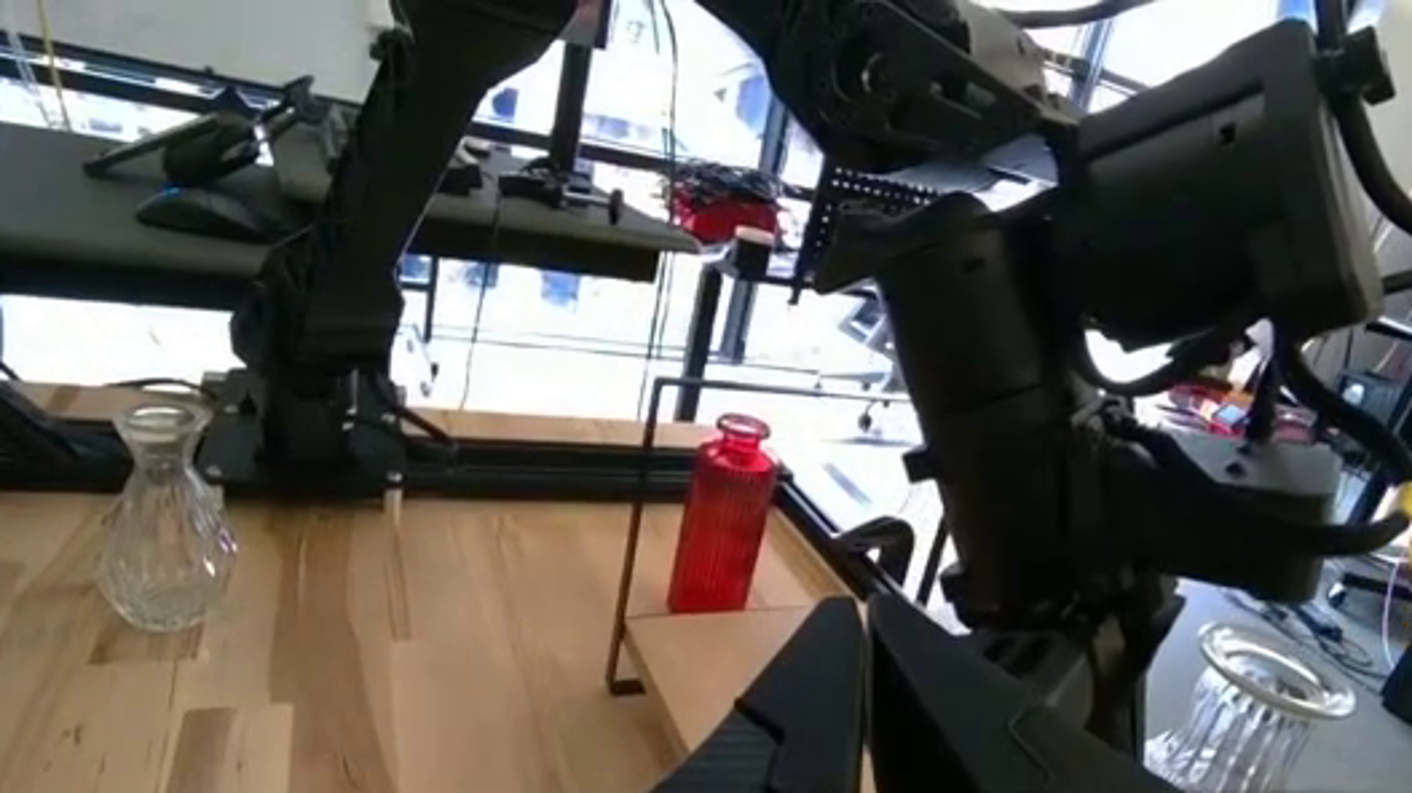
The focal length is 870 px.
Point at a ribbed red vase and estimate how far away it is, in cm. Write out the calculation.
Position in the image: (727, 507)
Opposite edges: (687, 509), (766, 526)
Apparent span = √((766 - 687)² + (526 - 509)²) = 81 px
Real span ≈ 5.0 cm
Distance from the camera = focal length × real span / apparent span = 870 × 5.0 / 81 = 53.7 cm
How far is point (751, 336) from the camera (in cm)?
380.2
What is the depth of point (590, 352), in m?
3.555
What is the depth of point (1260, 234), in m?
0.208
